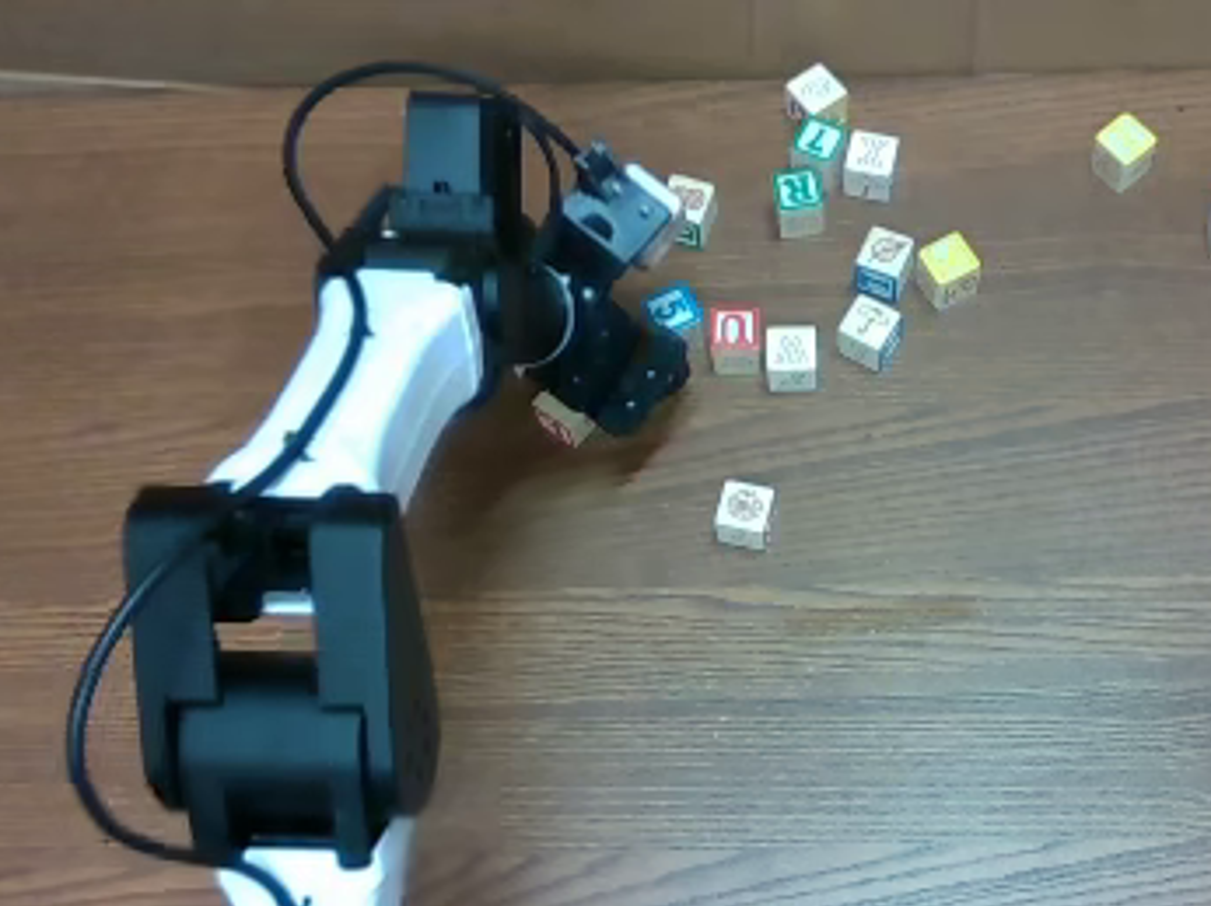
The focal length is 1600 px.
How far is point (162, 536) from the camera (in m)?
0.556
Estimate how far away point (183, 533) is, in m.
0.556
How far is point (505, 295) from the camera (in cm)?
75.7
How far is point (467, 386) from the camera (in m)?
0.722
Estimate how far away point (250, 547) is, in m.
0.587
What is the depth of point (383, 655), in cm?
56.3
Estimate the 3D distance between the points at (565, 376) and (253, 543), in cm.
34.4
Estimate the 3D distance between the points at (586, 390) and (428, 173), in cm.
16.1
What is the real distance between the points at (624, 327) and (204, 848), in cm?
40.9
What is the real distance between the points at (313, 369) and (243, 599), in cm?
10.4
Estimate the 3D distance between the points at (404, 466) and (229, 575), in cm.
8.4
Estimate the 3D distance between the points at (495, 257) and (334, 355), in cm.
12.4
